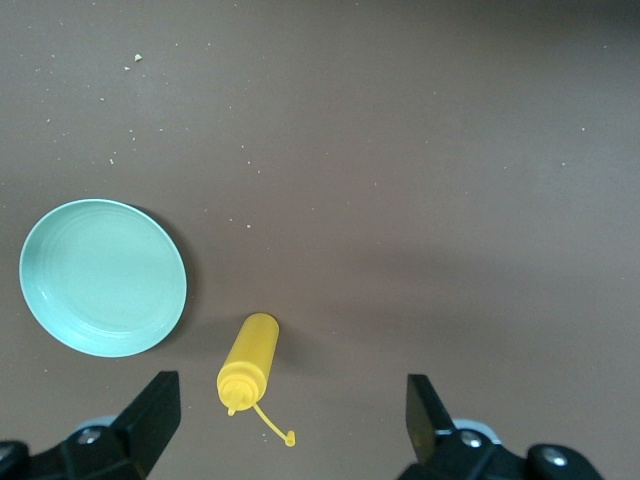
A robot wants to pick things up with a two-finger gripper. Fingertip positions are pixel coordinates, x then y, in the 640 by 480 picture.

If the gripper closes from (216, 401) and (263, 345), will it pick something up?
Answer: Yes

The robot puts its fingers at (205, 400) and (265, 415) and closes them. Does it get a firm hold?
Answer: No

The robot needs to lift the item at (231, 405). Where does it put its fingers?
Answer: [[212, 372], [273, 388]]

